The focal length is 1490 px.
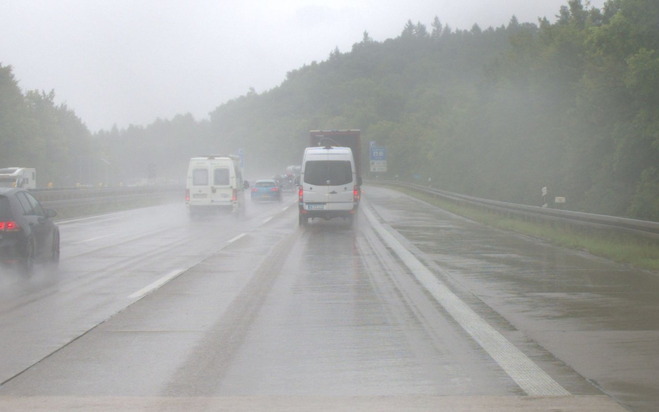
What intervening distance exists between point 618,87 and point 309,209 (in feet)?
40.2

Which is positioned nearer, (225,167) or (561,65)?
(225,167)

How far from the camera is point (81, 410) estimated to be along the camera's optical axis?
943 centimetres

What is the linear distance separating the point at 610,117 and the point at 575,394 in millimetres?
43480

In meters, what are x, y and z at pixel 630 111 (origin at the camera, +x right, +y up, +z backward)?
(10.10, 3.13, -50.02)

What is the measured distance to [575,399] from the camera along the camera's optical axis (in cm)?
1030

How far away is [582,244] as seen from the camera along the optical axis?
106ft

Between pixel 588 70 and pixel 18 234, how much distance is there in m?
44.7

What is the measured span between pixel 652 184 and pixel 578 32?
70.5 ft

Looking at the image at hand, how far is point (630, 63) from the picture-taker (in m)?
50.7

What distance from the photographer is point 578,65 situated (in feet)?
210

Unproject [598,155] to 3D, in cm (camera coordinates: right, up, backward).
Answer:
(1054, 196, -5844)

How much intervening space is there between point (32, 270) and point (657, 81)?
1045 inches

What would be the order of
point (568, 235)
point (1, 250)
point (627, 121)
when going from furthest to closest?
point (627, 121) → point (568, 235) → point (1, 250)

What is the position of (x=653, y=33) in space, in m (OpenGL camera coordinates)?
(9.71, 5.14, -44.74)

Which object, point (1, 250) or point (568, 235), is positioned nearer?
point (1, 250)

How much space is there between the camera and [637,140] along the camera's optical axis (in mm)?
48748

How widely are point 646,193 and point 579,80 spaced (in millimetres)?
15095

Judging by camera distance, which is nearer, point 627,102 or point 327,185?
point 327,185

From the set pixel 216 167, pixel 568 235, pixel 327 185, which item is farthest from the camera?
pixel 216 167

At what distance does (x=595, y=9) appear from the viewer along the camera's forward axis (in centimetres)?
7730

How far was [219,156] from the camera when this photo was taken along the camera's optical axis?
55524 mm

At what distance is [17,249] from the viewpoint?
21350 mm
